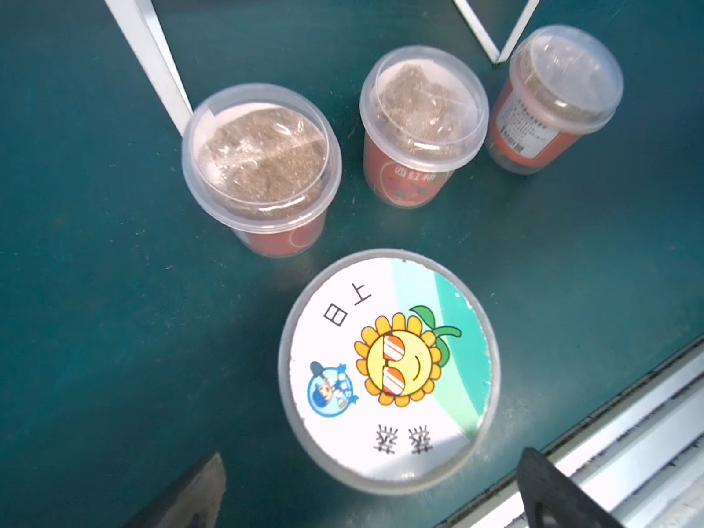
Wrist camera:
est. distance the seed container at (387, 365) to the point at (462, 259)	14 cm
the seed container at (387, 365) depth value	10 cm
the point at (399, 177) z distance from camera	18 cm
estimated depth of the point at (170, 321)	18 cm
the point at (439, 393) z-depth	10 cm
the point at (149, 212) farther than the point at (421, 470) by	11 cm
